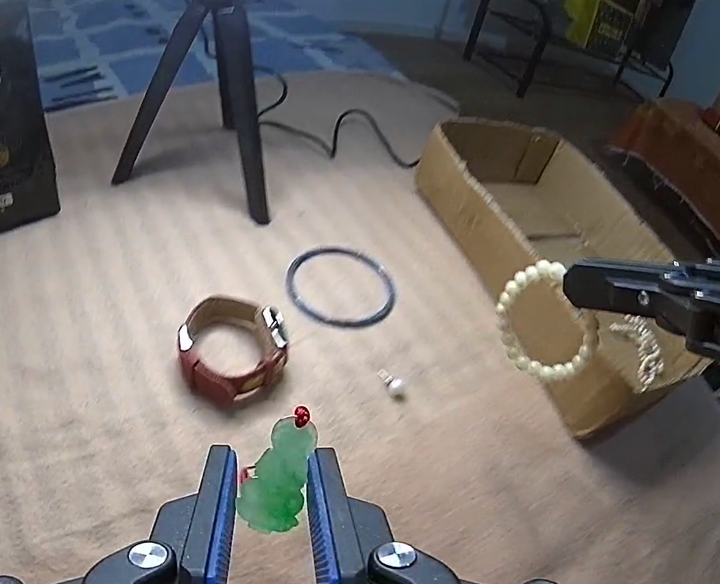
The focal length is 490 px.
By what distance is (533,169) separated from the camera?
0.471 m

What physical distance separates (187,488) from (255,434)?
0.046 metres

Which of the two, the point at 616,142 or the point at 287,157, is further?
the point at 616,142

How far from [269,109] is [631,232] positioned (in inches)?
14.40

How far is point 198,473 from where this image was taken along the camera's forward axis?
21.4 centimetres

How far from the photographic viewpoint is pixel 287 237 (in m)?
0.345

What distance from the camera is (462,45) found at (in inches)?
79.09

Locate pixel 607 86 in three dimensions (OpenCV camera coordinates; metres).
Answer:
(1.483, -1.199, 2.413)

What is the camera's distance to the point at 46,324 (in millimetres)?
243

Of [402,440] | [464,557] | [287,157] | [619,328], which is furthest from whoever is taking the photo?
[287,157]

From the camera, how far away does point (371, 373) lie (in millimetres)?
282

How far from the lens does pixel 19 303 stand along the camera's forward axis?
0.246m

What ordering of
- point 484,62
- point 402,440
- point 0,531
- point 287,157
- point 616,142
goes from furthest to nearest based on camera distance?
point 484,62
point 616,142
point 287,157
point 402,440
point 0,531

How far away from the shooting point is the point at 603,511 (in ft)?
0.854

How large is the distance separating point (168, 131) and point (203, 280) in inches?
7.51

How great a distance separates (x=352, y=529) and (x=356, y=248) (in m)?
0.277

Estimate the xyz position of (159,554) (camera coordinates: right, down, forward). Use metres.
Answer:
(-0.033, 0.045, 0.069)

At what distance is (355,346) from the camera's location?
0.292m

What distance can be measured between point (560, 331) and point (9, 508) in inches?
12.56

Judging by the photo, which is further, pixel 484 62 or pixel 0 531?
pixel 484 62

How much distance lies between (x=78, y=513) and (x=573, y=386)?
0.287m

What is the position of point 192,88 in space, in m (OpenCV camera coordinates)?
(-0.168, -0.221, 0.467)

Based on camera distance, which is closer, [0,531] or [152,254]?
[0,531]
